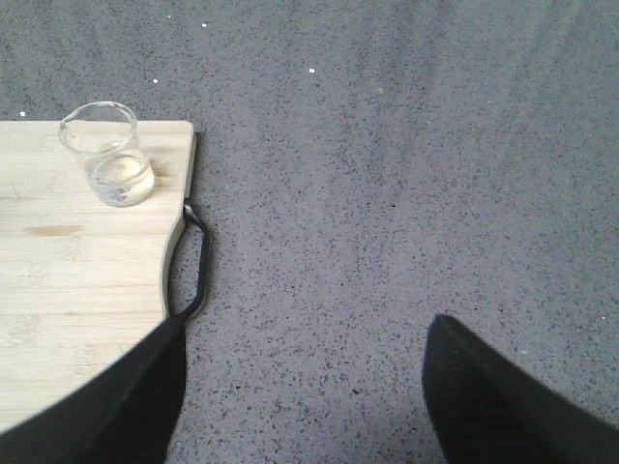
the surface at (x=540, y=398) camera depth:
8 cm.
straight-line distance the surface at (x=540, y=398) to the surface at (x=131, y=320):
27 cm.
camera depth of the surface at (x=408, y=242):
36 cm.
